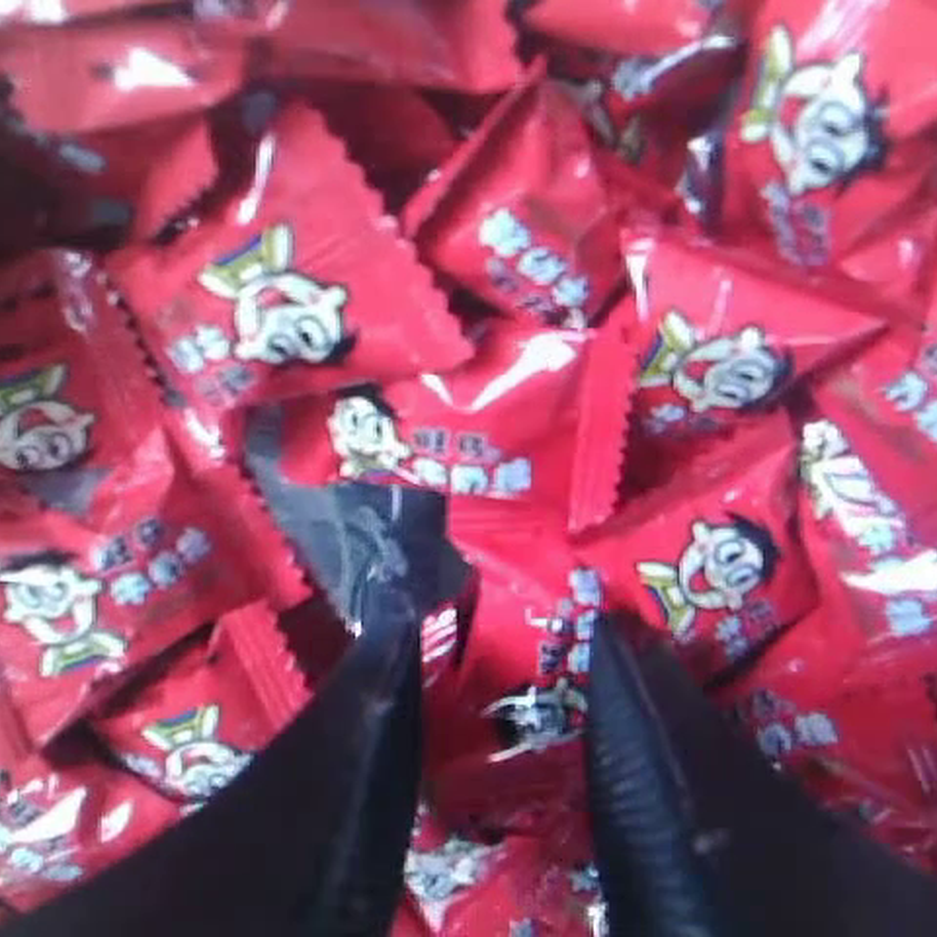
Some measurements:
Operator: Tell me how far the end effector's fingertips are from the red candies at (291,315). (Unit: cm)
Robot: 5.3 centimeters
